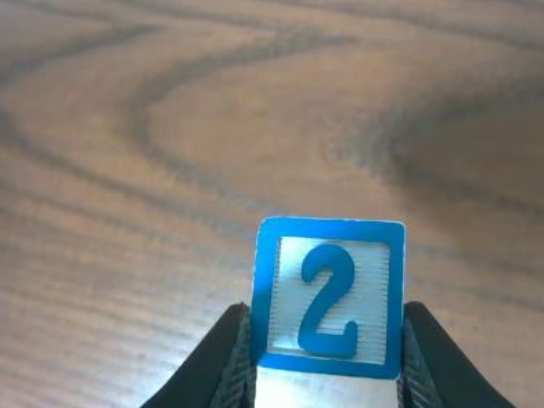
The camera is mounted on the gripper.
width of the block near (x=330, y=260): 3 cm
